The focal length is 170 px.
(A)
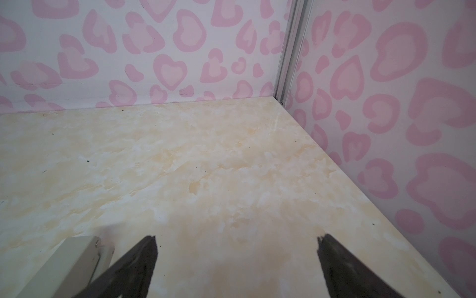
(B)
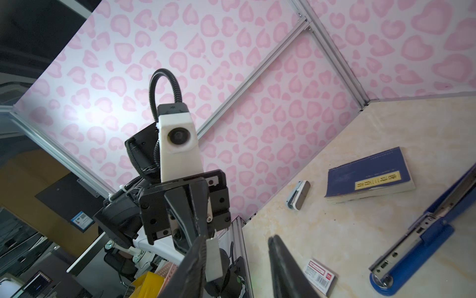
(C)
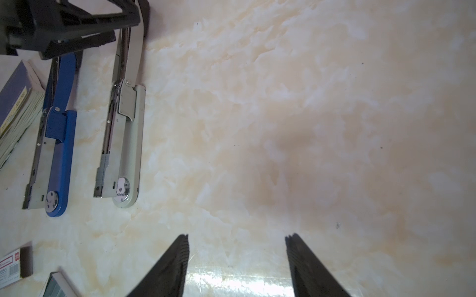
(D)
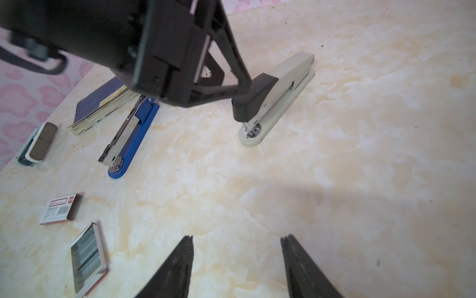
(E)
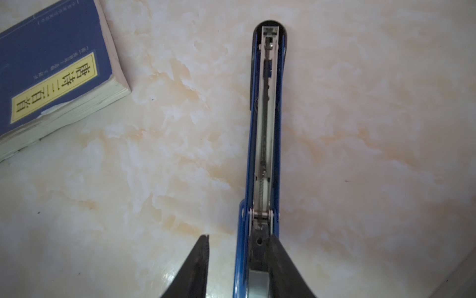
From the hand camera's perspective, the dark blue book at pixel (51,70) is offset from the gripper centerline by eight centimetres up.
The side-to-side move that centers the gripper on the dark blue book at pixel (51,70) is eighteen centimetres to the left.
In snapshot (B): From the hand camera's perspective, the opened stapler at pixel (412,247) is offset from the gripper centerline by seventeen centimetres down.
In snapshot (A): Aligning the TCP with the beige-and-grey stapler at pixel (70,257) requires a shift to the left.
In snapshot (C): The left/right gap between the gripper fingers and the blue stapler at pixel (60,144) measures twenty-seven centimetres to the left.
